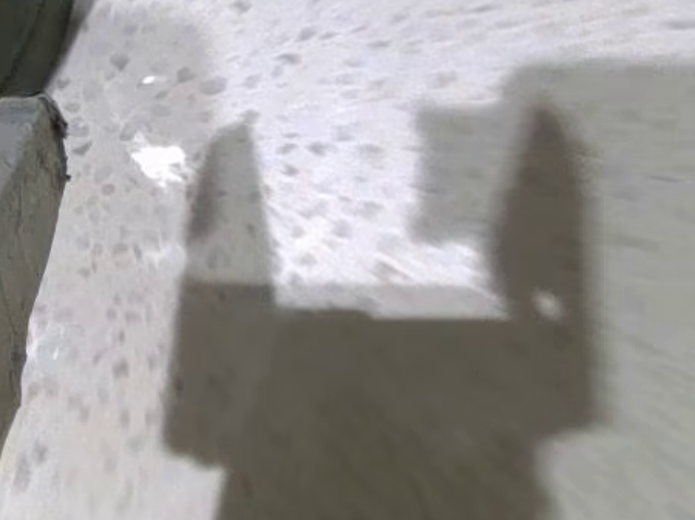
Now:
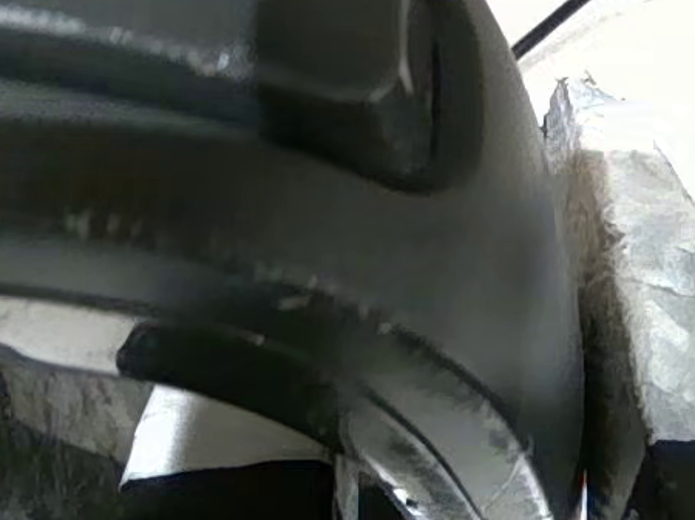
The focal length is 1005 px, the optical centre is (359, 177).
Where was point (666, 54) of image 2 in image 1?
out of view
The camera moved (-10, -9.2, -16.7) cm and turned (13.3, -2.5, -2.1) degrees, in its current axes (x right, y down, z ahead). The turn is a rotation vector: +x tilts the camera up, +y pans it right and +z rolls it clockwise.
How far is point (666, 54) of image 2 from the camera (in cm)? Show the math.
Same point in image 1: out of view, so can't triangulate
Estimated depth: about 49.9 cm
